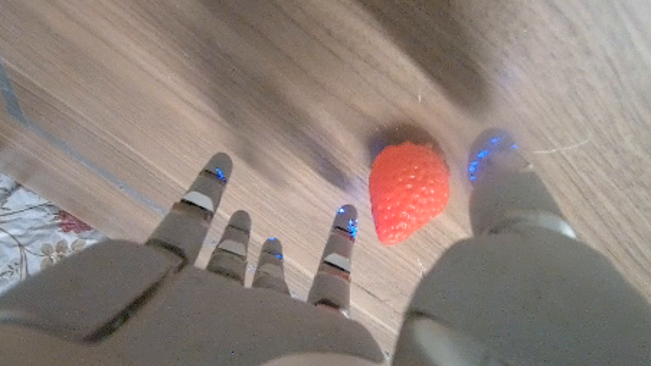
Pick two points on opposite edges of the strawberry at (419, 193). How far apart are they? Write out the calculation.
Physical size ~ 3.6 cm
Opposite edges: (369, 193), (450, 193)
Size in pixels = 450 - 369 = 81 px
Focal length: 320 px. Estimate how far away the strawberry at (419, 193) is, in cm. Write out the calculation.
Distance = focal length * physical size / size in pixels = 320 * 3.6 / 81 = 14.2 cm
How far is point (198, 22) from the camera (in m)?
0.162
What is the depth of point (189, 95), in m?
0.204
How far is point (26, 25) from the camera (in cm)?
21.5
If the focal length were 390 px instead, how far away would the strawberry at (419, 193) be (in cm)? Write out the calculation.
Distance = focal length * physical size / size in pixels = 390 * 3.6 / 81 = 17.3 cm
